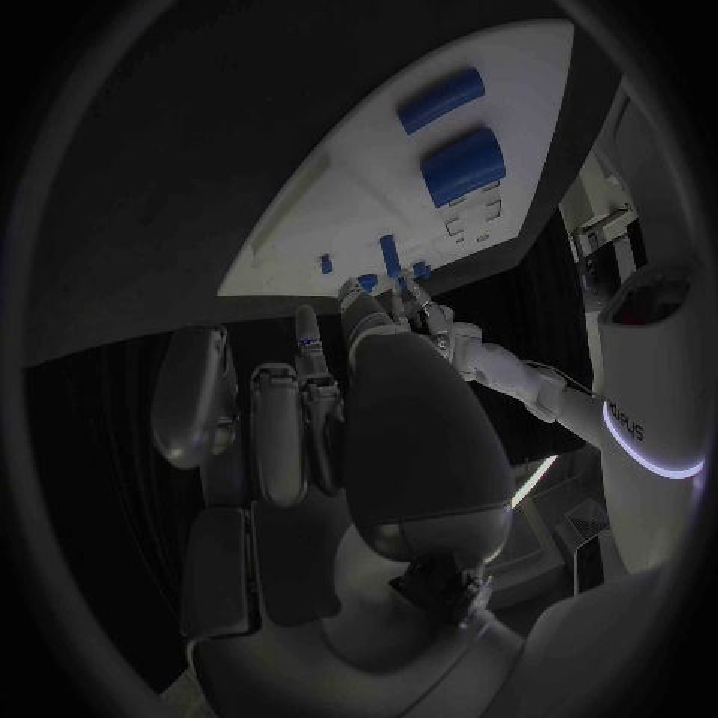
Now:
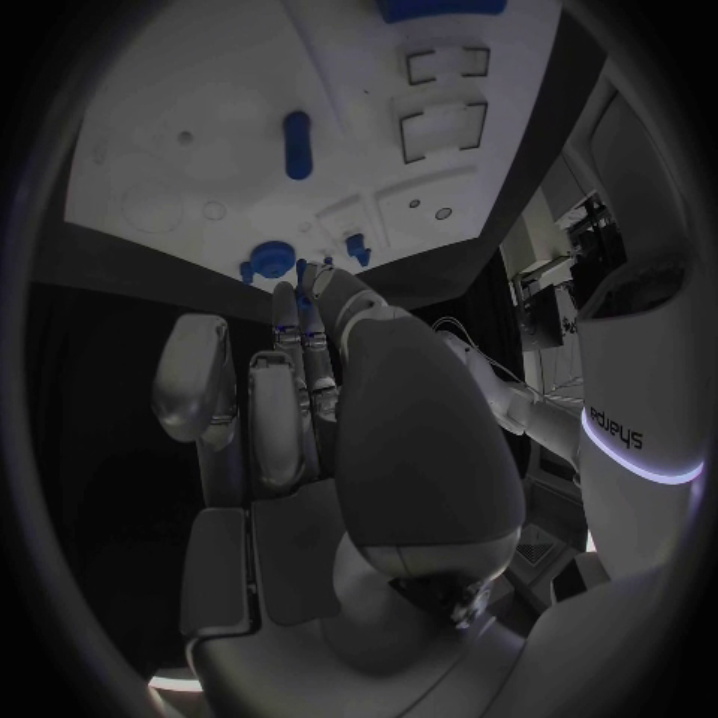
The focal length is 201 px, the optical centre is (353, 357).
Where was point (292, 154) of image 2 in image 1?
[389, 268]
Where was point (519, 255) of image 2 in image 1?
[578, 209]
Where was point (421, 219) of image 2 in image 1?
[466, 244]
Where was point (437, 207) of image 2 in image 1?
[477, 236]
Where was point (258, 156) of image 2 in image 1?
[362, 253]
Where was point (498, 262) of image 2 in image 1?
[558, 221]
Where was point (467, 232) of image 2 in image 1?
[506, 238]
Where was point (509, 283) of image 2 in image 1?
[569, 238]
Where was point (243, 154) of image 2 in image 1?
[354, 255]
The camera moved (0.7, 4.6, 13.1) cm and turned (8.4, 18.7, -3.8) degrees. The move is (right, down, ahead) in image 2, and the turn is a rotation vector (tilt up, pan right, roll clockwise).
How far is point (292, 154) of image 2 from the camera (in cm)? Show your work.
Match in image 1: (389, 268)
Lens distortion: too large to triangulate
Depth ~ 8.8 cm
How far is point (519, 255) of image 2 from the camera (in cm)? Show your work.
Match in image 1: (578, 209)
Lens distortion: too large to triangulate
Depth ~ 113.8 cm
